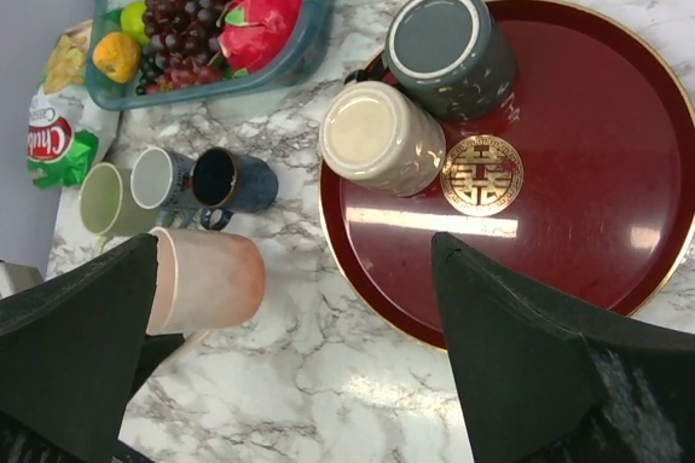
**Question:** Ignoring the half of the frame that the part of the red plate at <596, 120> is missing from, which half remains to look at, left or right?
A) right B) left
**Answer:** A)

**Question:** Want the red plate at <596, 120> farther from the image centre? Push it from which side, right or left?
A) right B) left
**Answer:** B)

